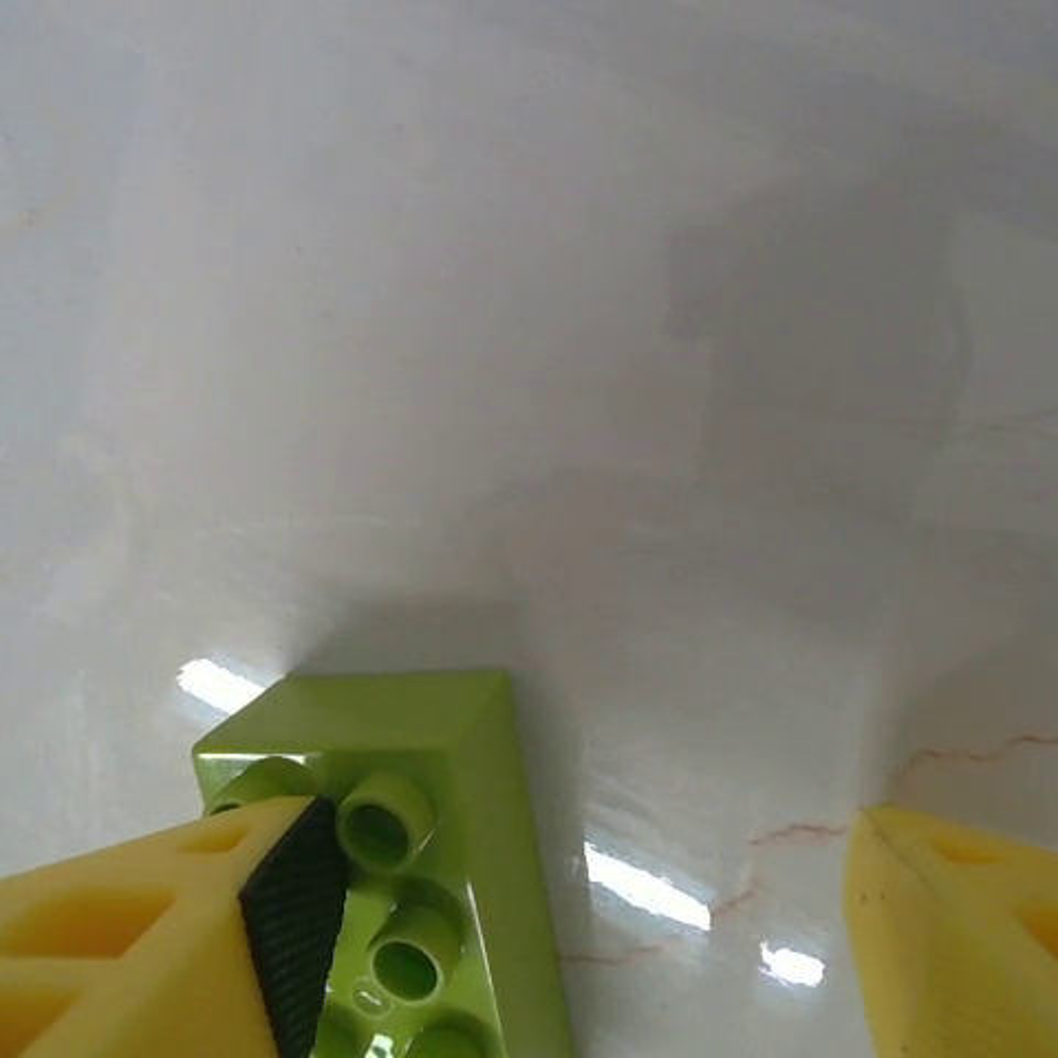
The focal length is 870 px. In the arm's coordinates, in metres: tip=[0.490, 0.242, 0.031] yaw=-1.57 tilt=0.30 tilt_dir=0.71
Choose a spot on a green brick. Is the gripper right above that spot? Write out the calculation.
Green brick: at (408, 862)
Where the gripper would land: (608, 785)
Offset right in the picture ≈ -0.016 m
Offset up in the picture ≈ 0.002 m
Picture right, in the arm's axes = (cos(yaw), sin(yaw)) = (cos(-1.57), sin(-1.57)) = (0.001, -1.000)
Picture up, in the arm's axes = (-sin(yaw), cos(yaw)) = (1.000, 0.001)
Move = offset right * picture right + offset up * picture up = -0.016 * (0.001, -1.000) + 0.002 * (1.000, 0.001) = (0.002, 0.016) m
Target = tip + move = (0.490, 0.242) + (0.002, 0.016) = (0.492, 0.258) m
Distance to move = sqrt(0.002^2 + 0.016^2) = 0.016 m
Lined up (within 0.02 m)? 0.016 < 0.02, so yes
